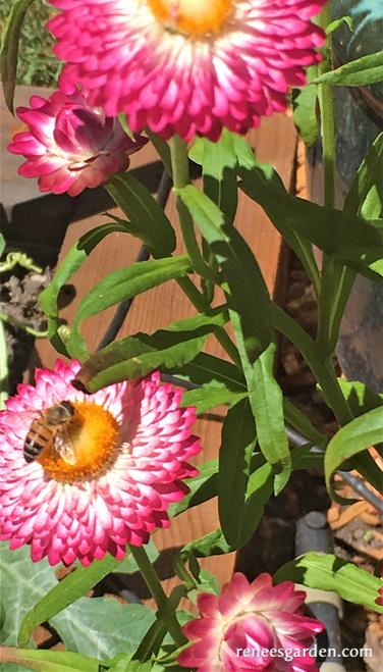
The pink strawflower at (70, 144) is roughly 0.027 m across.
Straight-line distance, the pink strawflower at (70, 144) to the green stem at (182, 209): 0.032 m.
